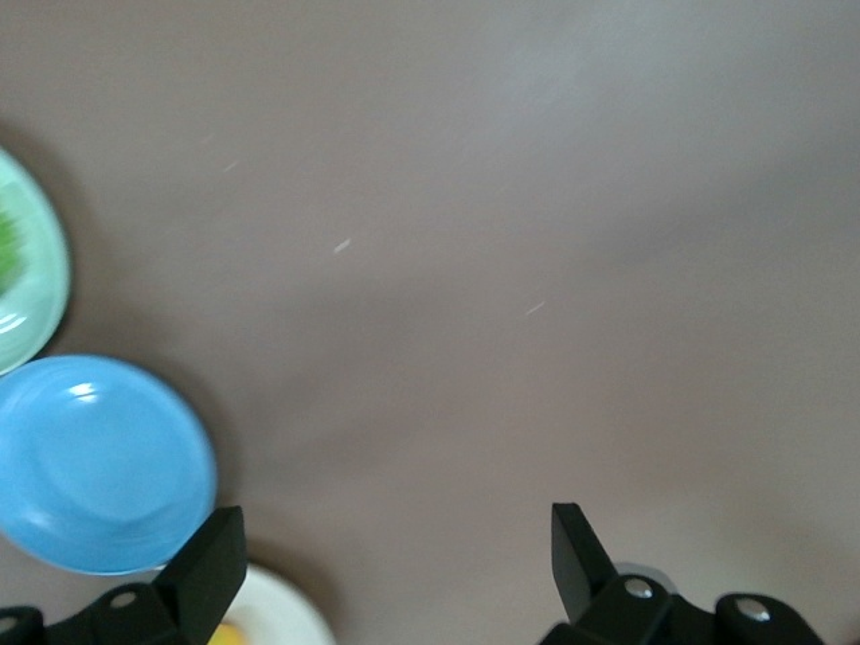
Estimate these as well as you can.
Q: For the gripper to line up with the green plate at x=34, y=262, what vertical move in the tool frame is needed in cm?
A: 8.0 up
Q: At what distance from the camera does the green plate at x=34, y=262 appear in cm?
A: 39.4
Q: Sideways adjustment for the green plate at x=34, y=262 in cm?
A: 29.2 to the left
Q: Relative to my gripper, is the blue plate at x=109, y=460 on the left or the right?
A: left
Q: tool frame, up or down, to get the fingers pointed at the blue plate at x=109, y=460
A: down
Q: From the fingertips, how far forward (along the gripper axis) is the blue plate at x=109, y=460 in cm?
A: 26.4
